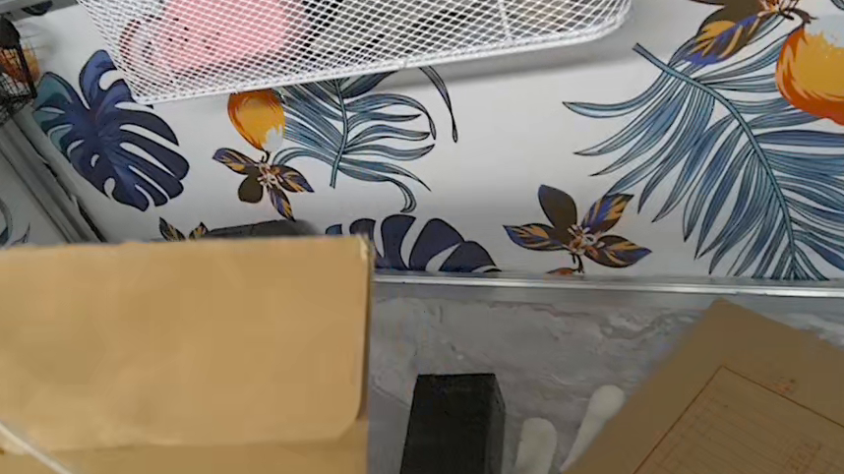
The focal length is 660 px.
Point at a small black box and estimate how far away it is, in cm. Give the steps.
Pixel: (456, 415)
Edge pixels: (405, 442), (502, 449)
Size in pixels = √((502 - 405)² + (449 - 442)²) = 97 px
True size ≈ 7.8 cm
Distance from the camera = focal length · true size / size in pixels = 660 · 7.8 / 97 = 53.1 cm
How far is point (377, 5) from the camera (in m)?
0.415
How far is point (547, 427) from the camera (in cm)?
55.5
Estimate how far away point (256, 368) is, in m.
0.166
